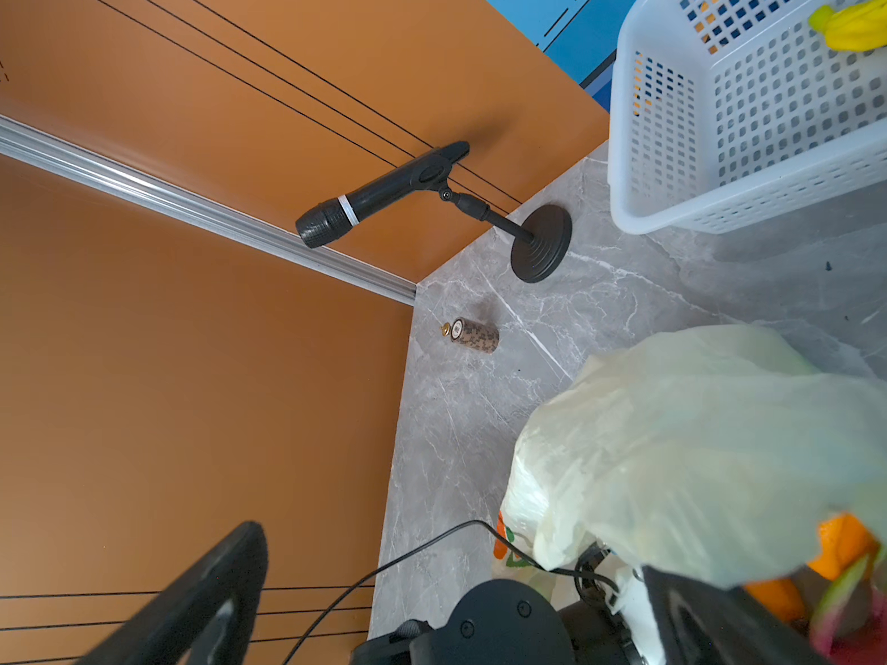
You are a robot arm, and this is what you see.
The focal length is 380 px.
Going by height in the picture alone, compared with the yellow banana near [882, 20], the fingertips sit lower.
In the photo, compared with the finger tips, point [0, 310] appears higher.
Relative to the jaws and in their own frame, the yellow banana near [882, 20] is 0.310 m to the right, 0.145 m up and 0.268 m forward.
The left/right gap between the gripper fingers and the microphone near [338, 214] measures 0.131 m to the left.
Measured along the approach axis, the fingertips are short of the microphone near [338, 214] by 0.404 m.
